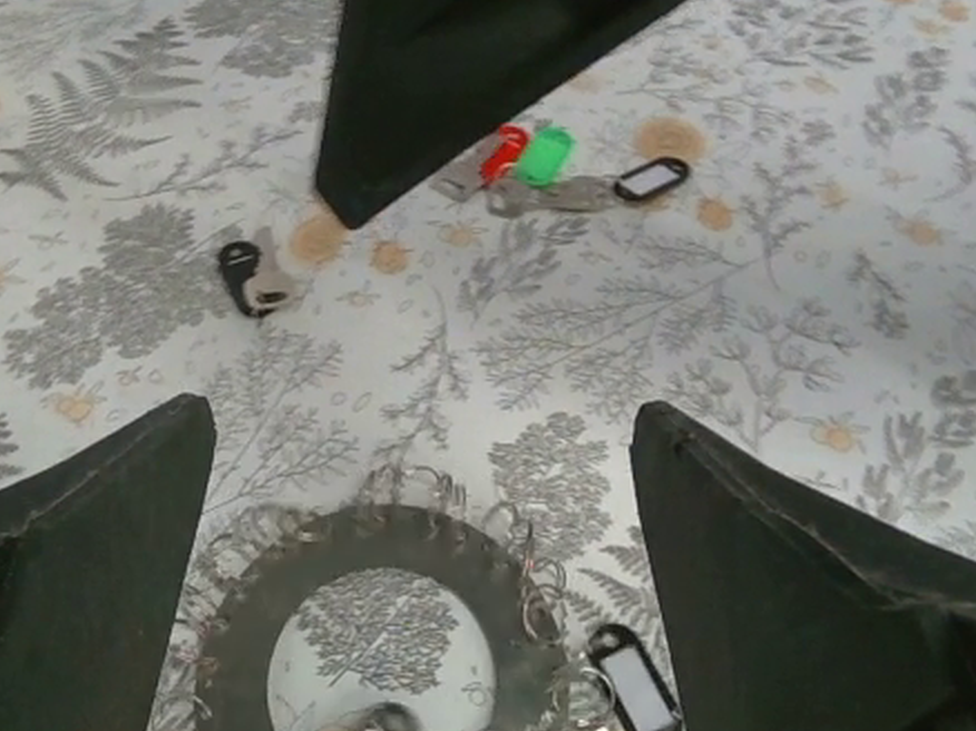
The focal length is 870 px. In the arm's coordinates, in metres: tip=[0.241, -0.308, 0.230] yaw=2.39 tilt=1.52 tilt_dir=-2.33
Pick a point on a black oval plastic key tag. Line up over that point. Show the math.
Black oval plastic key tag: at (667, 172)
Going straight down, the gripper lands at: (415, 712)
Gap right in the image ~ 0.135 m
Gap up in the image ~ 0.269 m
Image right, in the arm's axes = (cos(yaw), sin(yaw)) = (cos(2.39), sin(2.39)) = (-0.731, 0.683)
Image up, in the arm's axes = (-sin(yaw), cos(yaw)) = (-0.683, -0.731)
Move = gap right * image right + gap up * image up = 0.135 * (-0.731, 0.683) + 0.269 * (-0.683, -0.731) = (-0.282, -0.104) m
Goal = tip + move = (0.241, -0.308) + (-0.282, -0.104) = (-0.041, -0.412) m
Length of the move = sqrt((-0.282)**2 + (-0.104)**2) = 0.301 m
Lined up already (within 0.02 m)? 0.301 >= 0.02, so no
